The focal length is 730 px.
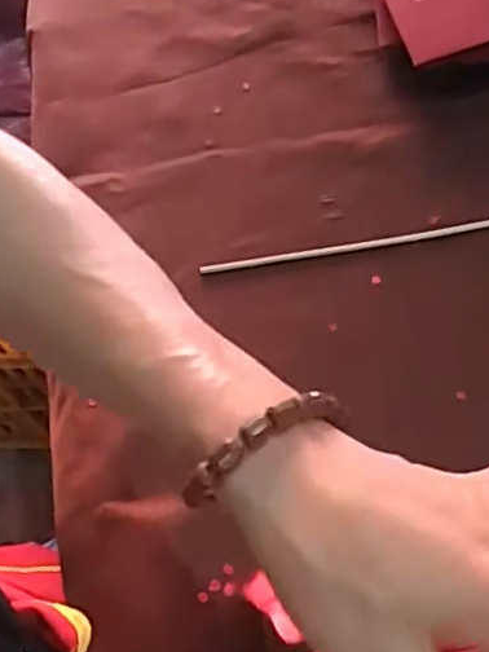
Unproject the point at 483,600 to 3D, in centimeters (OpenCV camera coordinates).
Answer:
(5.8, 6.7, 17.0)

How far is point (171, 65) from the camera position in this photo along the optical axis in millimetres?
535

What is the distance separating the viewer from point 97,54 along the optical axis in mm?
548

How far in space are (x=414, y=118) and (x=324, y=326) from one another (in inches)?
6.72

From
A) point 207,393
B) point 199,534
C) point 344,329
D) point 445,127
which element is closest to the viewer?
point 207,393

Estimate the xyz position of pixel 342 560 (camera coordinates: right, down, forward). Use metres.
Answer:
(0.024, 0.059, 0.177)

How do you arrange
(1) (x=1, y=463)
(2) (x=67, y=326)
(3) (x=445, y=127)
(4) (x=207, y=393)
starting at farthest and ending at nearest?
1. (1) (x=1, y=463)
2. (3) (x=445, y=127)
3. (2) (x=67, y=326)
4. (4) (x=207, y=393)

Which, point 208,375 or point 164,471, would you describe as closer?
point 208,375

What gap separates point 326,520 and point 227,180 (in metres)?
0.332

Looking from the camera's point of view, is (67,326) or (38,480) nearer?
(67,326)

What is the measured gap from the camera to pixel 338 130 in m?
0.500

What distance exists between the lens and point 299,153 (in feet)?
1.608

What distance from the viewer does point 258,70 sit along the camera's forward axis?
526 mm

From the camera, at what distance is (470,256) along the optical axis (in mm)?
441

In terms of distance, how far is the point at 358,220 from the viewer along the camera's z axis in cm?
45.8

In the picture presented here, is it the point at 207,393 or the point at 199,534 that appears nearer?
the point at 207,393

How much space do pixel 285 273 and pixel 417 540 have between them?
28.2 centimetres

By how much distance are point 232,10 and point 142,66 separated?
76mm

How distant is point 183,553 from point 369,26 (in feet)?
1.283

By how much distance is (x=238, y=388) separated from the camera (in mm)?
211

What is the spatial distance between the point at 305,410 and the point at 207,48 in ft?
1.301

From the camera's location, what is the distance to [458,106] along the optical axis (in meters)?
0.501

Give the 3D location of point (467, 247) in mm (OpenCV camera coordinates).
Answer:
(136, -47, 444)
